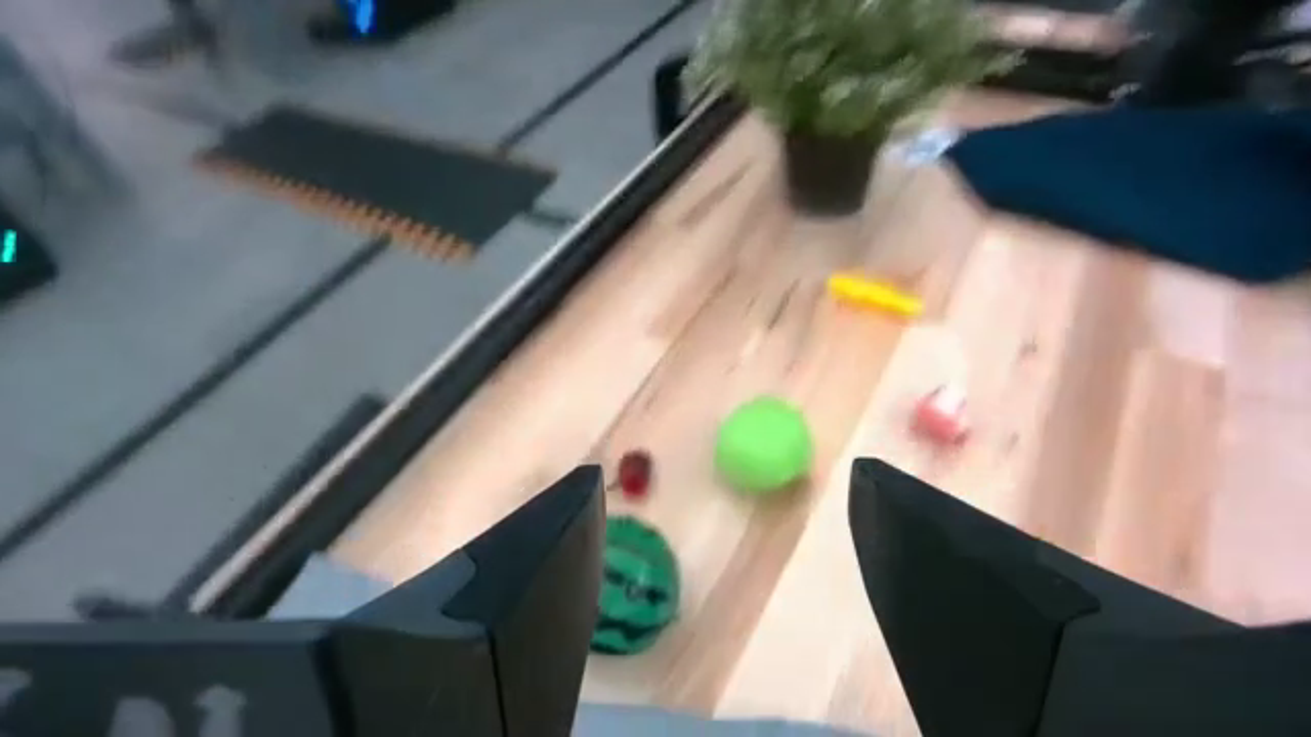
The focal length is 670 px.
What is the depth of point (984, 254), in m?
0.48
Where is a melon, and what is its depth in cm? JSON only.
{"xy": [631, 580], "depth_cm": 28.5}
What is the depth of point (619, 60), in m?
2.78
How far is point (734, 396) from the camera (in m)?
0.42
